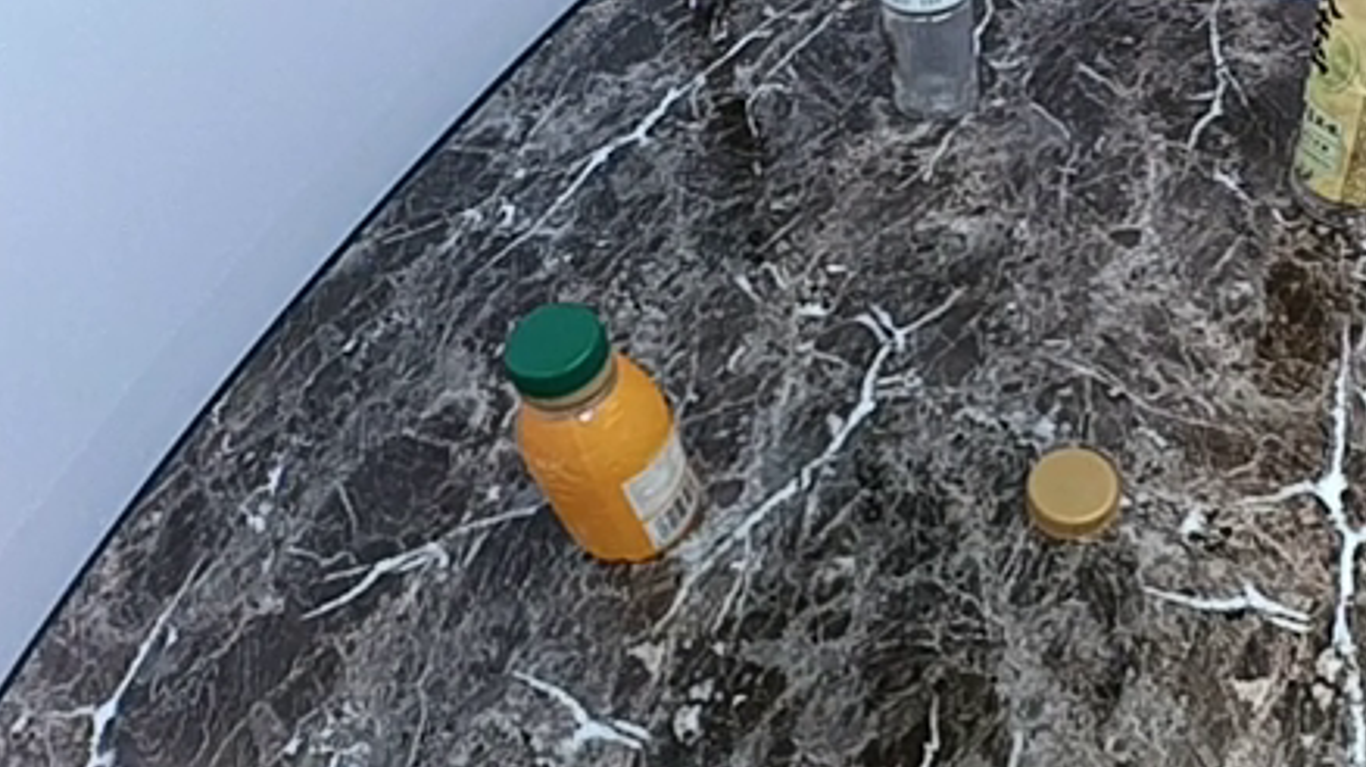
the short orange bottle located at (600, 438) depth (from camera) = 16.0 inches
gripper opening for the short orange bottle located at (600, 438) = 2.4 inches
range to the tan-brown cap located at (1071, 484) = 17.3 inches
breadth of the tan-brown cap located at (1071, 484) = 1.5 inches
